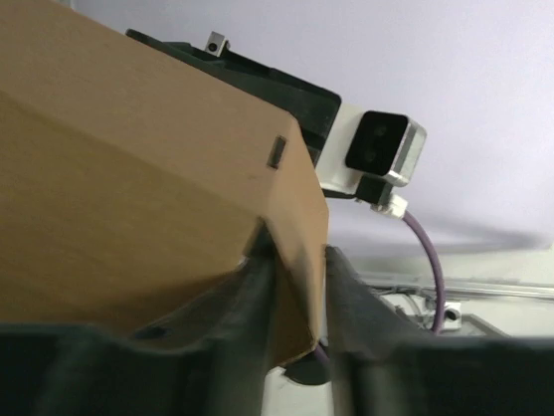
Please compute the straight-line distance between the spot at (496, 161) and the spot at (219, 164). Answer in cm.
Approximately 73.3 centimeters
depth check: the spot at (496, 161) vs the spot at (255, 203), which is farther
The spot at (496, 161)
The spot at (136, 320) vs the spot at (415, 56), which is nearer the lens?
The spot at (136, 320)
If I drew a straight line from the spot at (415, 56) to the spot at (389, 287), how long would it be (cm)?
Approximately 45.4 centimeters
Depth check: which is nearer the camera, the spot at (389, 287) or the spot at (219, 164)?
The spot at (219, 164)
